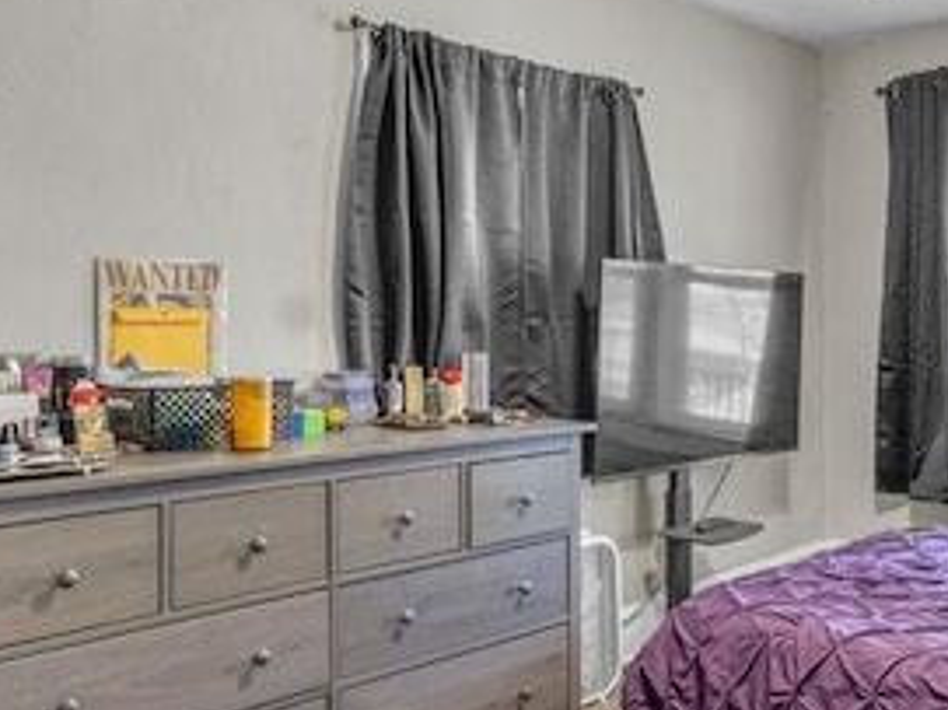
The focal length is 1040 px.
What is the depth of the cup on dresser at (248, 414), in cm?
221.7
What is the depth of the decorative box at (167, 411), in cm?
217.6
